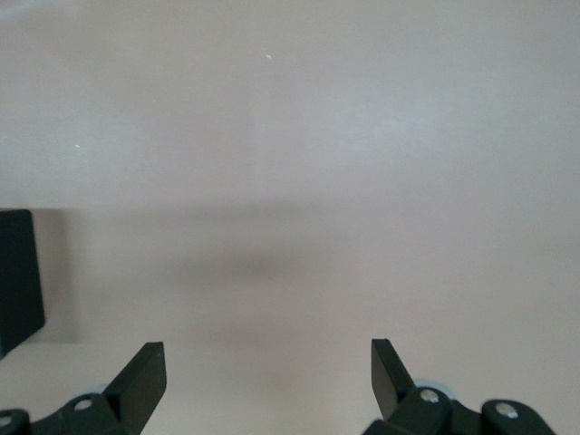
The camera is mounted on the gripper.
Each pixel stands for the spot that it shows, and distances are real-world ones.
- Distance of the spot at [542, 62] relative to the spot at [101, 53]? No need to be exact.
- 26 in
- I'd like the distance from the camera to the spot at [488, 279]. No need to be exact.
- 22 in
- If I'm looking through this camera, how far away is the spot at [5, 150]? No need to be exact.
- 24 in
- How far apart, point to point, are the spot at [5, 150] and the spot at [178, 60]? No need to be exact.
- 14 in
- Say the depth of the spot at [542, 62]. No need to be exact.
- 20 in
